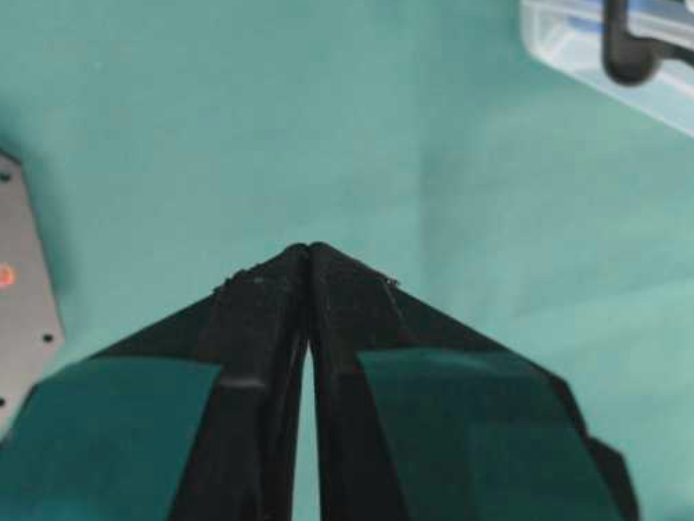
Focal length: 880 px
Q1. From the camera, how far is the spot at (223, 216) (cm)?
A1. Roughly 41.8cm.

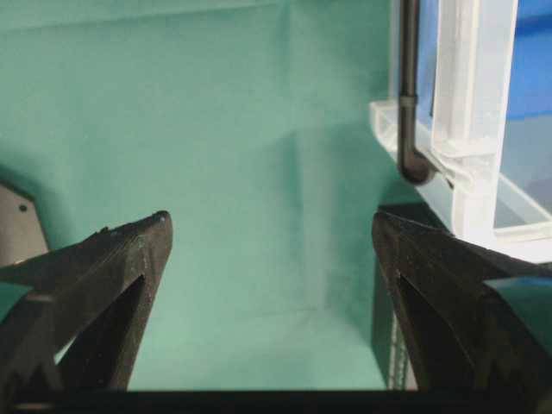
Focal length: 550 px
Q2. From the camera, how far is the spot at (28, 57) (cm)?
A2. Roughly 34.7cm.

